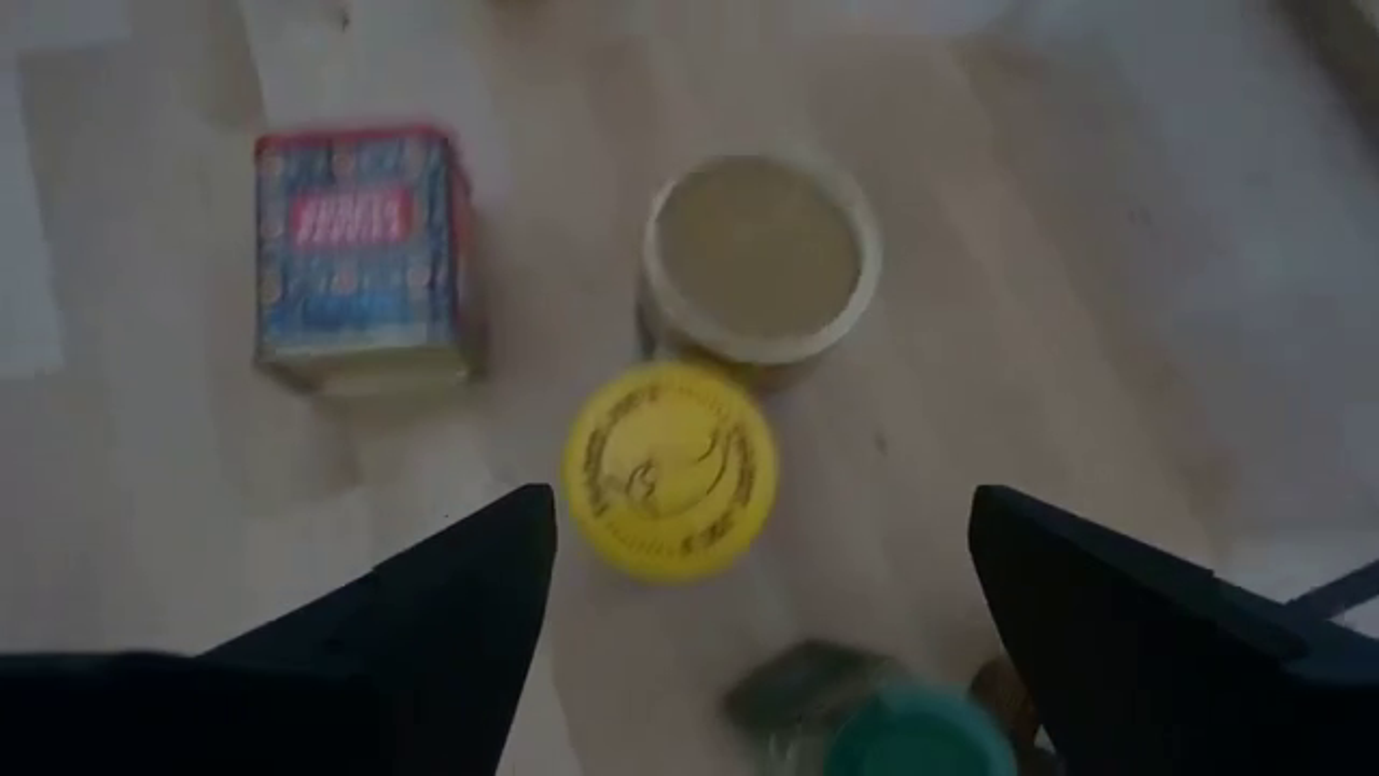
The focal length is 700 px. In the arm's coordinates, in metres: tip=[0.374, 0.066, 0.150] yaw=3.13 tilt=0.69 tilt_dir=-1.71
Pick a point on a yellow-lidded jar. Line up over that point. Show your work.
Yellow-lidded jar: pixel (671, 468)
Going straight down, the gripper lands at: (724, 541)
Offset right in the picture ≈ -0.012 m
Offset up in the picture ≈ 0.015 m
Picture right, in the arm's axes = (cos(yaw), sin(yaw)) = (cos(3.13), sin(3.13)) = (-1.000, 0.012)
Picture up, in the arm's axes = (-sin(yaw), cos(yaw)) = (-0.012, -1.000)
Move = offset right × picture right + offset up × picture up = -0.012 × (-1.000, 0.012) + 0.015 × (-0.012, -1.000) = (0.012, -0.015) m
Goal = tip + move = (0.374, 0.066) + (0.012, -0.015) = (0.386, 0.051) m
Length of the move = √(0.012² + (-0.015)²) = 0.019 m
Lined up already (within 0.02 m)? 0.019 < 0.02, so yes
